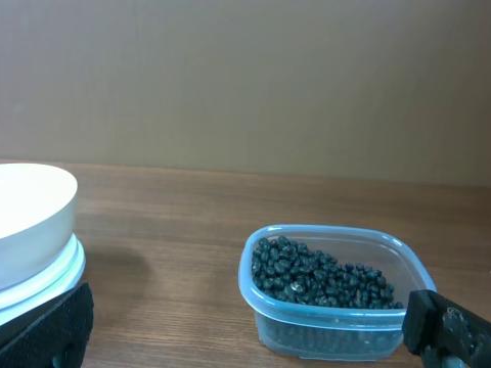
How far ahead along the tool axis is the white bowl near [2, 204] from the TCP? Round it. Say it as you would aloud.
ten inches

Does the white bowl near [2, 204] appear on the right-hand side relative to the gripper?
no

